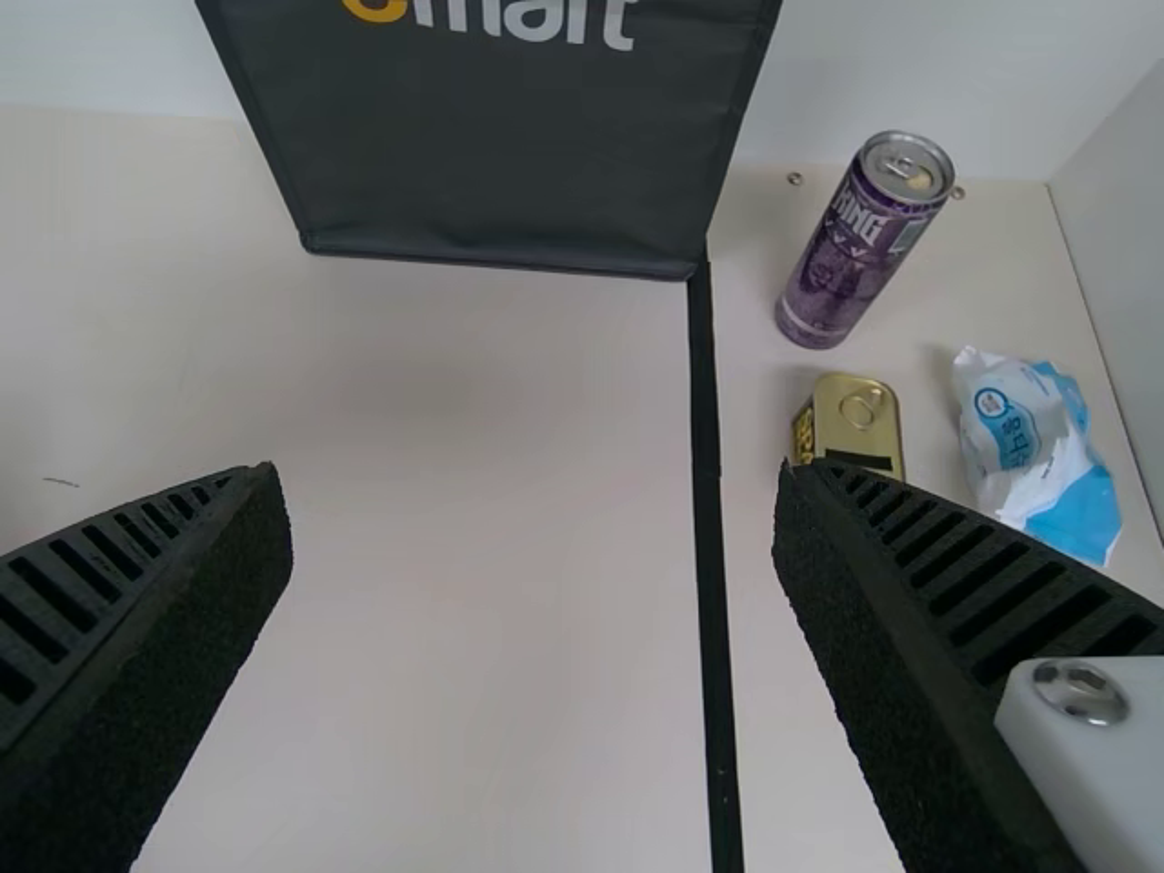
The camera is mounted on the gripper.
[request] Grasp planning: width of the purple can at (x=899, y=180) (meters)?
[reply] Something like 0.054 meters.
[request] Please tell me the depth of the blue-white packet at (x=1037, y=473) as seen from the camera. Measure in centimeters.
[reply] It's about 41.9 centimeters away.
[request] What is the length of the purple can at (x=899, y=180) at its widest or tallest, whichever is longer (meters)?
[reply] Approximately 0.155 meters.
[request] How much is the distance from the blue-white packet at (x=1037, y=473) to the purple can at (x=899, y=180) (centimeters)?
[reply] They're about 19.1 centimeters apart.
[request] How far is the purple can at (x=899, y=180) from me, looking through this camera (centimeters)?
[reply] The depth is 39.4 centimeters.
